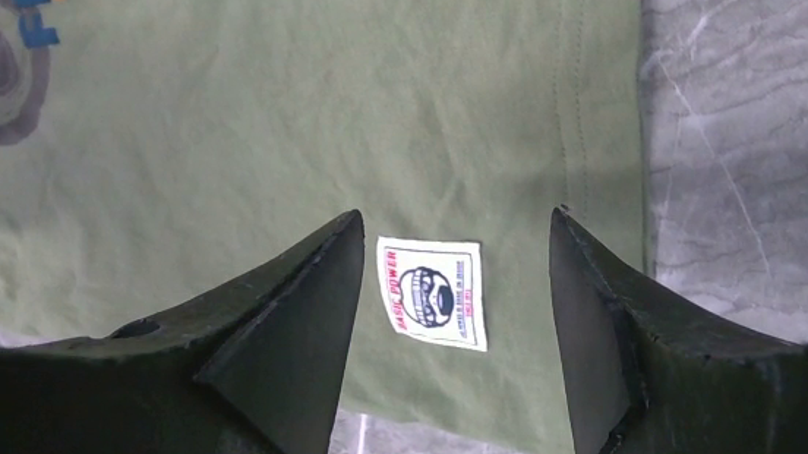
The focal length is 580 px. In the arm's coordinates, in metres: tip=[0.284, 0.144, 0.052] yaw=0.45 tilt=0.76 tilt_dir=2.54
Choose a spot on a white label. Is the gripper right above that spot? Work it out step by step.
White label: pixel (431, 280)
Spot straight below the gripper: (515, 186)
Offset right in the image ≈ -0.030 m
Offset up in the image ≈ -0.038 m
Image right, in the arm's axes = (cos(yaw), sin(yaw)) = (cos(0.45), sin(0.45)) = (0.900, 0.435)
Image up, in the arm's axes = (-sin(yaw), cos(yaw)) = (-0.435, 0.900)
Move = offset right × image right + offset up × image up = -0.030 × (0.900, 0.435) + (-0.038) × (-0.435, 0.900) = (-0.010, -0.047) m
New position = tip + move = (0.284, 0.144) + (-0.010, -0.047) = (0.274, 0.097) m
Length of the move = √((-0.010)² + (-0.047)²) = 0.048 m
Lined up (within 0.02 m)? 0.048 ≥ 0.02, so no
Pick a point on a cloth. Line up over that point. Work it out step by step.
Cloth: pixel (331, 12)
Spot straight below the gripper: (515, 186)
Offset right in the image ≈ -0.068 m
Offset up in the image ≈ 0.055 m
Image right, in the arm's axes = (cos(yaw), sin(yaw)) = (cos(0.45), sin(0.45)) = (0.900, 0.435)
Image up, in the arm's axes = (-sin(yaw), cos(yaw)) = (-0.435, 0.900)
Move = offset right × image right + offset up × image up = -0.068 × (0.900, 0.435) + 0.055 × (-0.435, 0.900) = (-0.085, 0.020) m
New position = tip + move = (0.284, 0.144) + (-0.085, 0.020) = (0.199, 0.164) m
Length of the move = √((-0.085)² + 0.020²) = 0.087 m
Lined up to begin with (within 0.02 m)? 0.087 ≥ 0.02, so no
